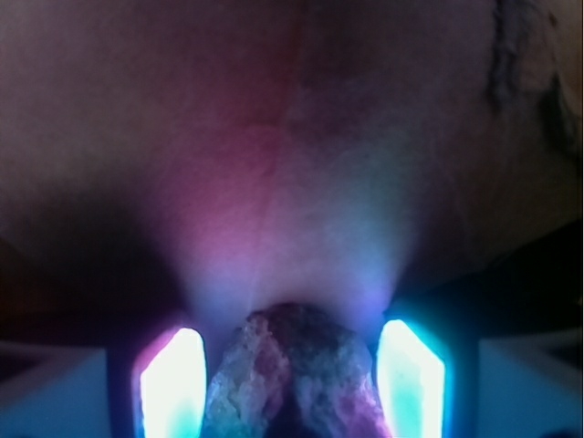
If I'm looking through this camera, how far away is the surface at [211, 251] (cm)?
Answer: About 6.0 centimetres.
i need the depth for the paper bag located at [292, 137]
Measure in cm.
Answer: The camera is 4.8 centimetres from the paper bag located at [292, 137].
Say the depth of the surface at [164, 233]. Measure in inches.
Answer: Around 2.2 inches.
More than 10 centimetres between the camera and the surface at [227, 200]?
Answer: No.
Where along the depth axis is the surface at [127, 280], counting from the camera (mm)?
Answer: I'd estimate 64 millimetres.
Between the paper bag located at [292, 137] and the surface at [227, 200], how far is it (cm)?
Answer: Straight line: 1.6 centimetres.
